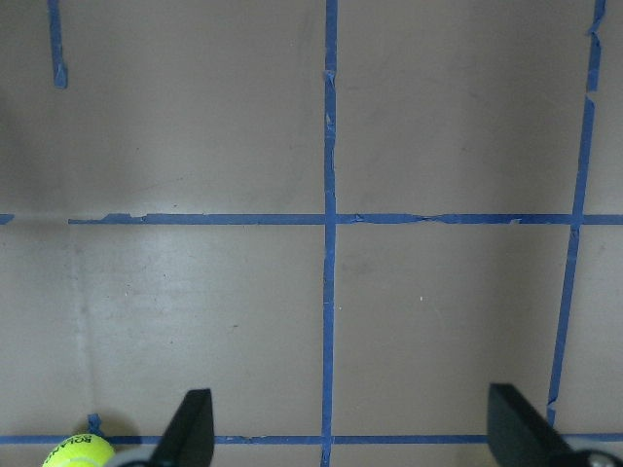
<question>For this image, determine the depth of the point at column 346, row 96.</question>
<answer>approximately 0.408 metres</answer>
<question>Which one is more distant from the lens: the point at column 427, row 30 or the point at column 103, row 393?</question>
<answer>the point at column 103, row 393</answer>
<question>If you measured straight from the point at column 394, row 245 to the point at column 236, row 87 with a ruler, what would you get?</question>
<answer>approximately 0.209 metres</answer>
<question>Estimate the distance from the camera to the point at column 131, row 307.</question>
<answer>approximately 0.447 metres</answer>
<question>the point at column 394, row 245 further than 0.2 metres from cam</question>
<answer>yep</answer>
<question>Work out how far the point at column 236, row 87 is from the camera's viewpoint.</question>
<answer>approximately 0.405 metres</answer>
